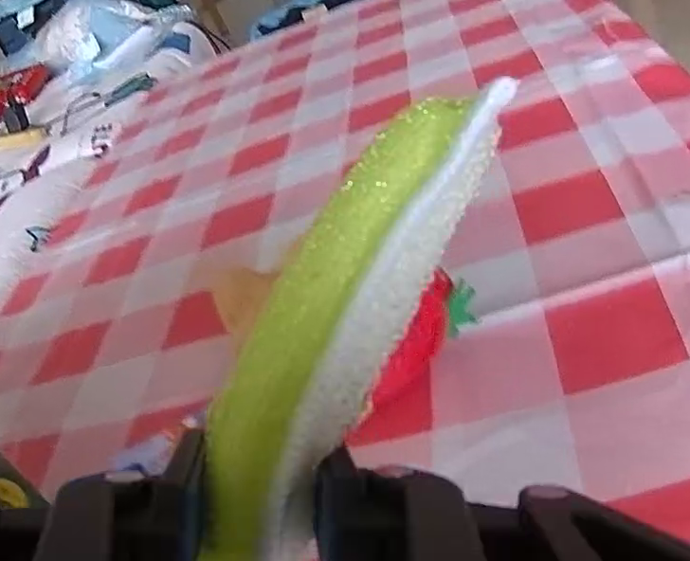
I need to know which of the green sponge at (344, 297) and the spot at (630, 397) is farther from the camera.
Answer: I'd go with the spot at (630, 397).
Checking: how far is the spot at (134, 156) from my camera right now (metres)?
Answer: Maybe 0.740 m.
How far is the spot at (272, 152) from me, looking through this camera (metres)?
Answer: 0.590 m.
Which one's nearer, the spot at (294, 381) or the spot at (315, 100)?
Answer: The nearer one is the spot at (294, 381).
